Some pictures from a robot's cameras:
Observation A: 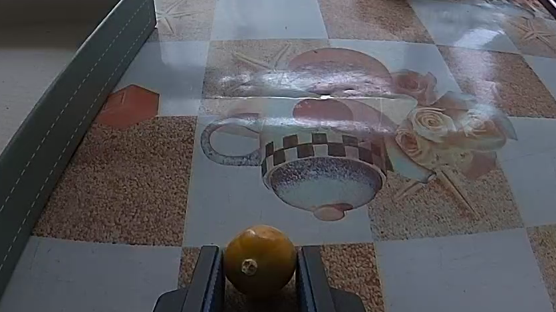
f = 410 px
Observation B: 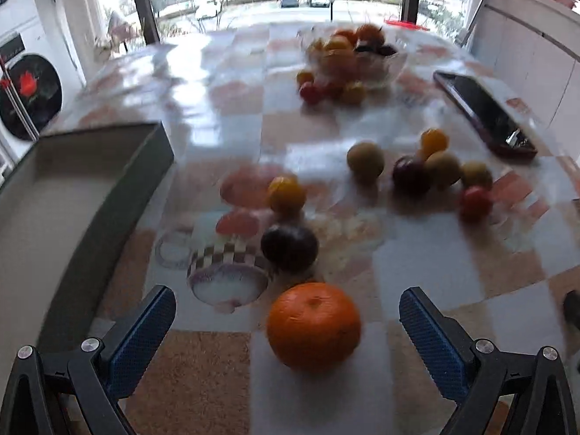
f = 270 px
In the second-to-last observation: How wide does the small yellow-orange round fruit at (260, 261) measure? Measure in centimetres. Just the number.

2.1

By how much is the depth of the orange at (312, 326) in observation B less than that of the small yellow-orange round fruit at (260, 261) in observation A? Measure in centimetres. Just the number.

2.2

